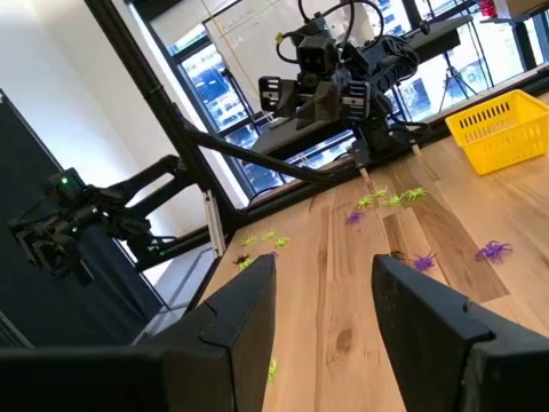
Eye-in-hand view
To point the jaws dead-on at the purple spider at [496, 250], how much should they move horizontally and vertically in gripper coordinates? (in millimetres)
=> Right 193mm; down 115mm
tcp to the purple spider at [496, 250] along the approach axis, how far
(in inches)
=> 9.3in
